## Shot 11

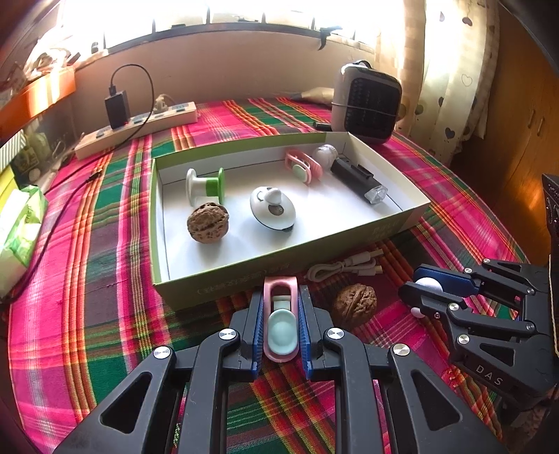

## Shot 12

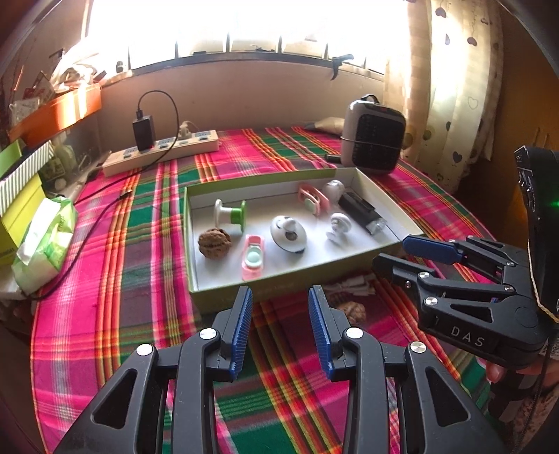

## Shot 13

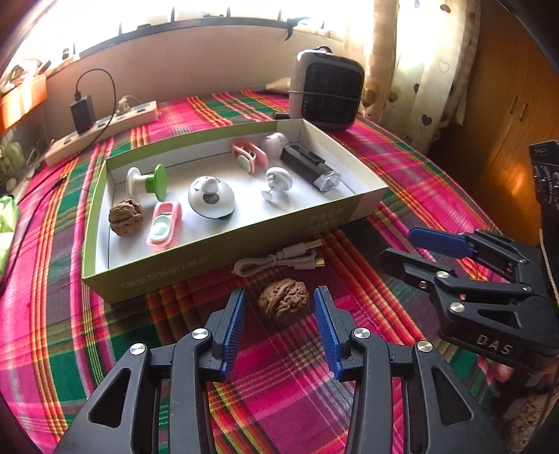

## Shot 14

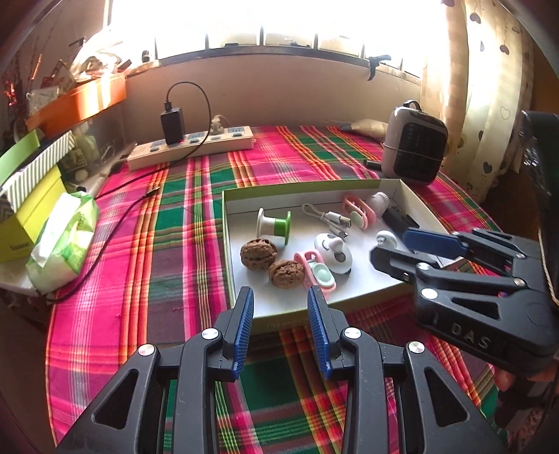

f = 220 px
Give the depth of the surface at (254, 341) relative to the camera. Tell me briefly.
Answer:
Approximately 5.9 inches.
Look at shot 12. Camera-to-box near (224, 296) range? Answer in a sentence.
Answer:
The depth is 5.9 inches.
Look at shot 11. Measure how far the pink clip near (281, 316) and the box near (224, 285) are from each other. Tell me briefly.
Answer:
Best guess: 1.6 inches.
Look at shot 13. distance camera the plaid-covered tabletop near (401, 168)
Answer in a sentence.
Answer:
The plaid-covered tabletop near (401, 168) sits about 11.1 inches away.
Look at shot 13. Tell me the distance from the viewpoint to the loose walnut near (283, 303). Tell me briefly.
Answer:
4.3 inches or so.
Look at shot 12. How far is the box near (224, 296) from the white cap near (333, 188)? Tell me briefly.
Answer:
About 7.6 inches, straight-line.
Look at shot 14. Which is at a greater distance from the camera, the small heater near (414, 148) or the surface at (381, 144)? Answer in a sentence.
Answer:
It's the surface at (381, 144).
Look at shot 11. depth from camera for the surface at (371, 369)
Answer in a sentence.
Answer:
Its depth is about 2.4 inches.
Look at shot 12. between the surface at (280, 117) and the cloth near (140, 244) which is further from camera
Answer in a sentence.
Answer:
It's the surface at (280, 117).
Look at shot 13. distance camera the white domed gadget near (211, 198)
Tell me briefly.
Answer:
Approximately 6.1 inches.
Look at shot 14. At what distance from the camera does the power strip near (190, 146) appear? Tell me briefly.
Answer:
Somewhere near 13.6 inches.
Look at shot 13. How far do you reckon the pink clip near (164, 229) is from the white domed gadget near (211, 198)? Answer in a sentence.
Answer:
It's about 1.7 inches.
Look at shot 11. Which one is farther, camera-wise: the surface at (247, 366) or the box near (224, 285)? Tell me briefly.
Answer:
Probably the box near (224, 285).
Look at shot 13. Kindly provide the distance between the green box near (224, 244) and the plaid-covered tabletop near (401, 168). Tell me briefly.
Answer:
Best guess: 11.5 inches.
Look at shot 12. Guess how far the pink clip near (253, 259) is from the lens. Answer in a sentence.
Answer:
The depth is 6.9 inches.
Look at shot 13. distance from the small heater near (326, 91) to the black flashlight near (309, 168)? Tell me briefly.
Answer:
Roughly 6.6 inches.
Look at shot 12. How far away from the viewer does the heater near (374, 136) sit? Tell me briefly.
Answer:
12.2 inches, roughly.
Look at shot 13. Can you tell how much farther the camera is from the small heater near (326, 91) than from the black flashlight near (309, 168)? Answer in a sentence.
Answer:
That's about 2.4 inches.
